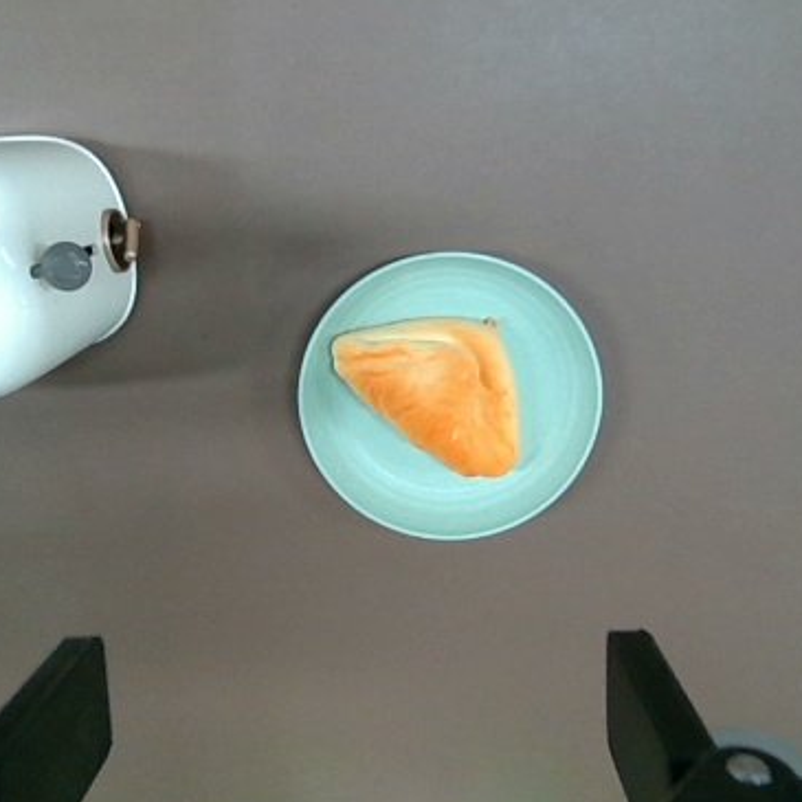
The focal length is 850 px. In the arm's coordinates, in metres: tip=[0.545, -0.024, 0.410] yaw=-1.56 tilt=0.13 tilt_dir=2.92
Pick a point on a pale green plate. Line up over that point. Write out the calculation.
Pale green plate: pixel (376, 471)
Where the gripper would land: (423, 261)
Offset right in the picture ≈ -0.036 m
Offset up in the picture ≈ -0.145 m
Picture right, in the arm's axes = (cos(yaw), sin(yaw)) = (cos(-1.56), sin(-1.56)) = (0.011, -1.000)
Picture up, in the arm's axes = (-sin(yaw), cos(yaw)) = (1.000, 0.011)
Move = offset right × picture right + offset up × picture up = -0.036 × (0.011, -1.000) + (-0.145) × (1.000, 0.011) = (-0.145, 0.034) m
Target = tip + move = (0.545, -0.024) + (-0.145, 0.034) = (0.400, 0.010) m
Distance to move = √((-0.145)² + 0.034²) = 0.149 m
Already lined up (within 0.02 m)? 0.149 ≥ 0.02, so no
